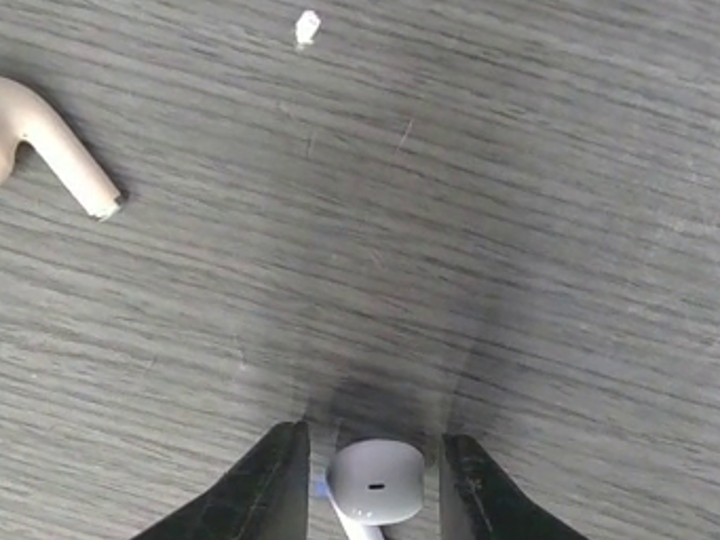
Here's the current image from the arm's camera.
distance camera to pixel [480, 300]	139 mm
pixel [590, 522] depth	149 mm
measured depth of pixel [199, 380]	151 mm
